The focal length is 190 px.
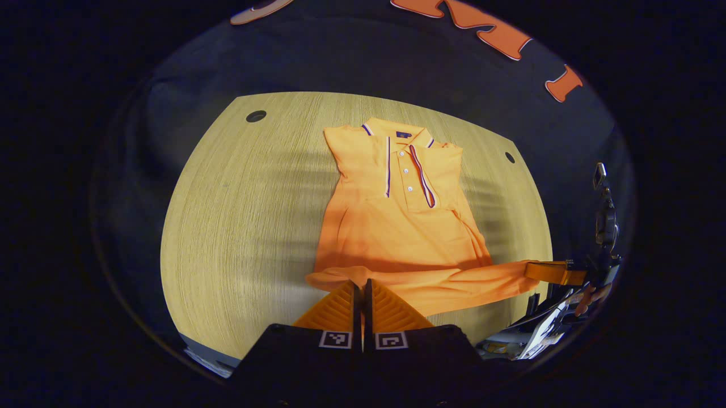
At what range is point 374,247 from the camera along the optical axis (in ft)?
0.93

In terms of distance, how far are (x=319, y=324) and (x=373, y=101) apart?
1.973 ft

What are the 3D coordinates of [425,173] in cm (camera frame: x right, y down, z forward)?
(13.3, -8.3, 36.8)

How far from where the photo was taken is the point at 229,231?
25.2 centimetres

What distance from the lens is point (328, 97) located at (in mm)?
453

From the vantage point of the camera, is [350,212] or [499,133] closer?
[350,212]

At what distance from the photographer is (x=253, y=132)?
1.172ft

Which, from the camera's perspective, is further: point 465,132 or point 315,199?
point 465,132

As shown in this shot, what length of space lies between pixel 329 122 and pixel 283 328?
0.46 metres

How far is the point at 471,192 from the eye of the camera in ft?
1.25

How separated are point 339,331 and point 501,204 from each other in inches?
19.93

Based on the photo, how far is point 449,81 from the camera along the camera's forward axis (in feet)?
1.24

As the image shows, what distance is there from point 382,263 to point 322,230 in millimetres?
112

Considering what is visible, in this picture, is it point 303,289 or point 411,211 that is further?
point 411,211

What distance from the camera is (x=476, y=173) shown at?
0.42 meters

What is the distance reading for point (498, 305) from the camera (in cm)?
26.0

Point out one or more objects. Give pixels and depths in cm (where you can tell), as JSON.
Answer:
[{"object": "hem", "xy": [420, 277]}, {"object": "orange polo shirt", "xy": [396, 226], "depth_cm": 30.6}, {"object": "wooden table", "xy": [237, 215], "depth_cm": 26.7}, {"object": "collar", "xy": [396, 135], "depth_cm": 40.8}]

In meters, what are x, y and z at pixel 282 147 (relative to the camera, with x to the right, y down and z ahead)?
(-0.175, -0.149, 0.347)
